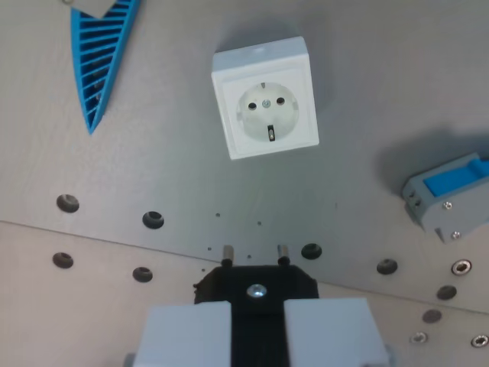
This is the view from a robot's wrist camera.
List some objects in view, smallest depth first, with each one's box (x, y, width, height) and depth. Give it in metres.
- blue ribbed plastic part: [71, 0, 69, 134]; 0.300 m
- white power socket: [212, 37, 107, 122]; 0.304 m
- blue ribbed plastic part: [424, 159, 65, 37]; 0.345 m

